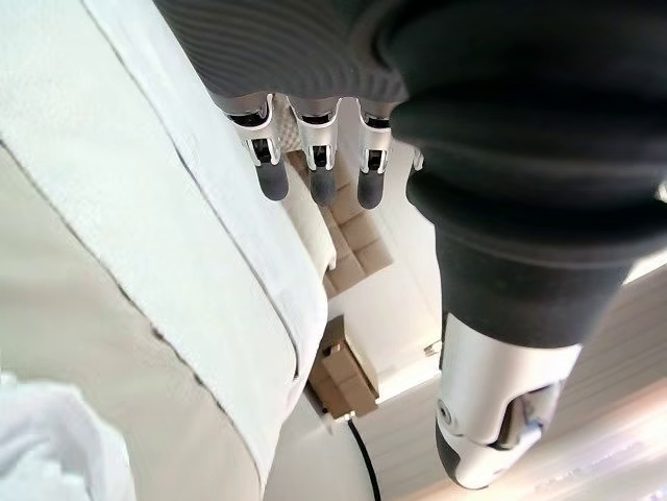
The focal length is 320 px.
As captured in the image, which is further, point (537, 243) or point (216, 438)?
point (216, 438)

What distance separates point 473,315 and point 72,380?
1.129ft

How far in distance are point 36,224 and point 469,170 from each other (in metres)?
0.423

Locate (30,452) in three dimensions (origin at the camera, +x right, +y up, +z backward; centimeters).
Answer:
(-18.2, -10.9, -18.7)

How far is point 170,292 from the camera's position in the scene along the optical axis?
0.460 metres

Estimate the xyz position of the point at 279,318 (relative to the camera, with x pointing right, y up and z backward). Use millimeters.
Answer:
(-156, -133, -837)

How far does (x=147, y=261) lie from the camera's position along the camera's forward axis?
1.471 ft

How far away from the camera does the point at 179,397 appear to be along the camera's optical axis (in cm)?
38.8

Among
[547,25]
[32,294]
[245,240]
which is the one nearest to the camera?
[547,25]

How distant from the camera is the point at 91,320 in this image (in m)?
0.326

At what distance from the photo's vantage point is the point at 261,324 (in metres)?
0.704

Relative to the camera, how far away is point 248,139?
0.138 m

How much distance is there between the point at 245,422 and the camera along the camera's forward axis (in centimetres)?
49.8

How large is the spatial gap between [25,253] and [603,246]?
41.2 cm

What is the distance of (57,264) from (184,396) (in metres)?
0.198

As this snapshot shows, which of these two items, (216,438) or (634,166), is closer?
(634,166)

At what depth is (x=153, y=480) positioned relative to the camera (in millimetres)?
303

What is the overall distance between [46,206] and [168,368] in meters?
0.220

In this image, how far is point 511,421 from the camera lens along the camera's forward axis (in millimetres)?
81

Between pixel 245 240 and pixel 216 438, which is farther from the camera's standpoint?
pixel 245 240

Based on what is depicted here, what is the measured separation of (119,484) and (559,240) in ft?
1.072

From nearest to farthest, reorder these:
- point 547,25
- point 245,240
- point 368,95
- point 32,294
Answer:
1. point 547,25
2. point 368,95
3. point 32,294
4. point 245,240

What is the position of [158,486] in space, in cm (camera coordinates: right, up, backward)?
(-17.1, -20.7, -30.5)
